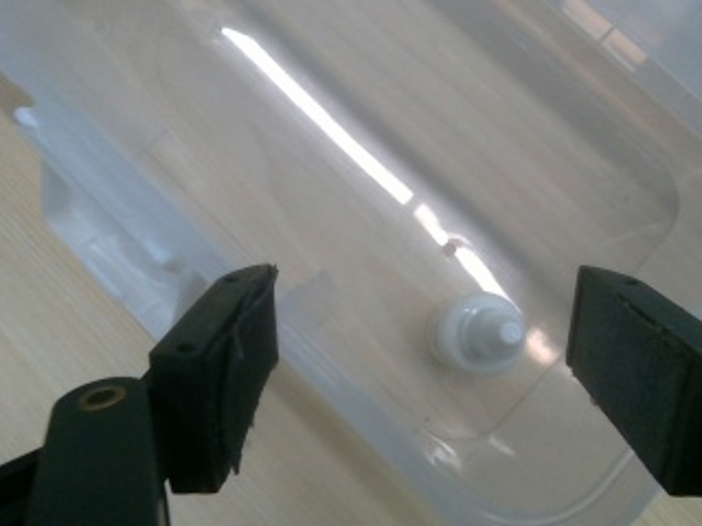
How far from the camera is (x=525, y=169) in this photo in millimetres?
231

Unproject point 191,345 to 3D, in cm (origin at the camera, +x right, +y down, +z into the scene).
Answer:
(-2.3, 1.2, 7.0)

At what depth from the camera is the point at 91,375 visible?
0.736ft

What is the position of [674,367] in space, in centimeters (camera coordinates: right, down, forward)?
(4.8, 1.5, 6.8)

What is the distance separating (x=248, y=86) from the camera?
9.53 inches

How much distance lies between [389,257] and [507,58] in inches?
4.73

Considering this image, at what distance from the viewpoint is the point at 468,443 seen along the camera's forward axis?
0.701 feet

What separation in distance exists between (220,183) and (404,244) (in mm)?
94

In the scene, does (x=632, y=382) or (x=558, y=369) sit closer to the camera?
(x=632, y=382)

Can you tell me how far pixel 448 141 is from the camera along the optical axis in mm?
234

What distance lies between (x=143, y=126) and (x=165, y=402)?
20.8 centimetres

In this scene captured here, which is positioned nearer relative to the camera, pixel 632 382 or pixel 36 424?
pixel 632 382

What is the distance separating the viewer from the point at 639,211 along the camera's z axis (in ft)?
0.741

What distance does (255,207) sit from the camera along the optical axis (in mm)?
233

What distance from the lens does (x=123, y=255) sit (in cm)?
17.6

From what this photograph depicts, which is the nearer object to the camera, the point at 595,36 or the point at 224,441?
the point at 224,441

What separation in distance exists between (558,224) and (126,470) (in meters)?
0.218

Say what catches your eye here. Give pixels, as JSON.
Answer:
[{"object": "stub", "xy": [477, 332]}]
